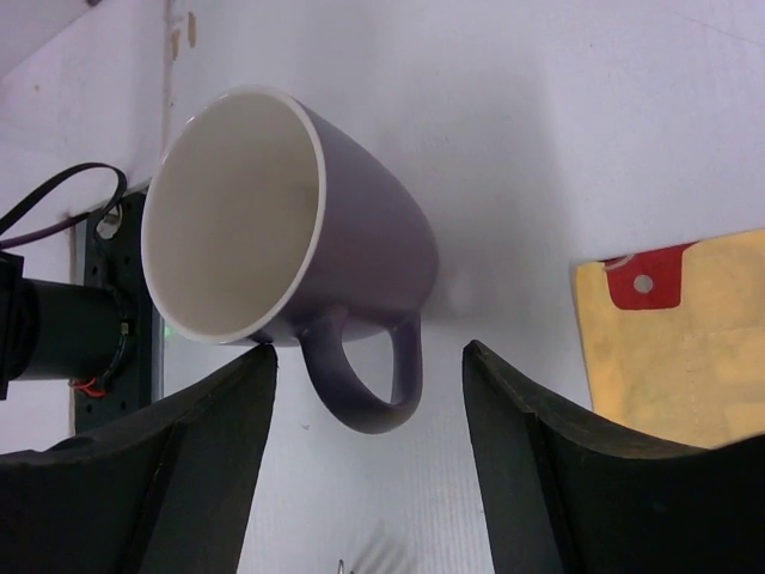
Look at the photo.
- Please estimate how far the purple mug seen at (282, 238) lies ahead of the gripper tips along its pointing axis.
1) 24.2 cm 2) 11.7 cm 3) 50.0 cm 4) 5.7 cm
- 4
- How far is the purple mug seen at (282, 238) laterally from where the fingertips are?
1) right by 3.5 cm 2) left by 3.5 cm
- 2
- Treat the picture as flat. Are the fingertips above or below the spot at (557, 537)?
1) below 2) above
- 2
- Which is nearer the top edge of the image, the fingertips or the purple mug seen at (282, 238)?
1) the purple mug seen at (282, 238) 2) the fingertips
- 1
